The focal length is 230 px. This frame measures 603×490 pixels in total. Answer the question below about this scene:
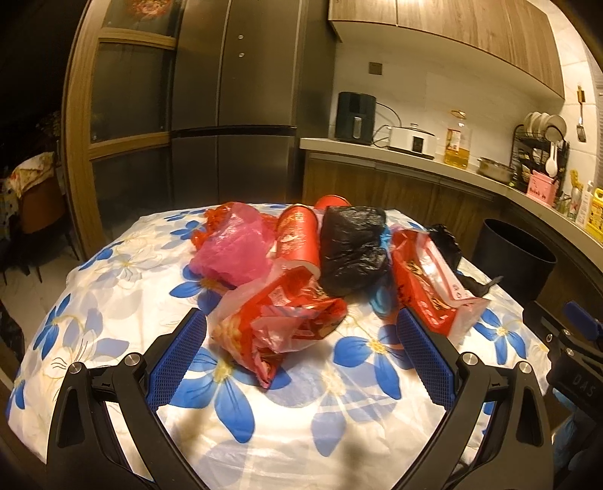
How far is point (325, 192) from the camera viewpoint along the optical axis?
41.06 inches

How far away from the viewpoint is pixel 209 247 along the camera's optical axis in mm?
183

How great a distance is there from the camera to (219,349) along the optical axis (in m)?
0.174

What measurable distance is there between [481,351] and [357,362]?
0.169 metres

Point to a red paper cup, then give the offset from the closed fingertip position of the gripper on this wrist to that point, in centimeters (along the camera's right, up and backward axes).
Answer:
[297,237], offset (-0.2, 4.5, -13.5)

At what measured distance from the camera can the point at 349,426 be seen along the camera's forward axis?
13.1cm

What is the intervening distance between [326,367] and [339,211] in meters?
0.177

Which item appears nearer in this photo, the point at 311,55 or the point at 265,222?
the point at 265,222

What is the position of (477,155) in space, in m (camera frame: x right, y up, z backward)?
(1.175, 0.607, -1.121)

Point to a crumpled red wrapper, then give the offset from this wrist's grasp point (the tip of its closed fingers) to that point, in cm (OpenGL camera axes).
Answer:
(279, 324), offset (-1.4, -1.9, -2.6)

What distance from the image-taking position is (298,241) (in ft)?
0.859

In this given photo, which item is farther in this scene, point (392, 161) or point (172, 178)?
point (172, 178)

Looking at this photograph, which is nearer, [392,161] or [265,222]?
[265,222]

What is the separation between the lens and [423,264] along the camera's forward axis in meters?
0.251

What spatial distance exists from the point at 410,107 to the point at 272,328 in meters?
1.551

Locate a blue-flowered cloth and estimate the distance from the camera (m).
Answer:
(113, 271), 0.239 m

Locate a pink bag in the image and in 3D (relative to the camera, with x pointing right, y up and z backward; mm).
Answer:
(233, 248), at (-55, -2, -189)

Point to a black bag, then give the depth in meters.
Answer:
(350, 248), 0.258 meters

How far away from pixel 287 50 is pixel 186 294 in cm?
94.5

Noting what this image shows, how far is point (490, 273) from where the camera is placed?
14.24 inches

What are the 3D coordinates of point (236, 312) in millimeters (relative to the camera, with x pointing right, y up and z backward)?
(-45, -47, -159)

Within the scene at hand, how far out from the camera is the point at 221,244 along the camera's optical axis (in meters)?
0.184

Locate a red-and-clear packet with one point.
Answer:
(433, 286)
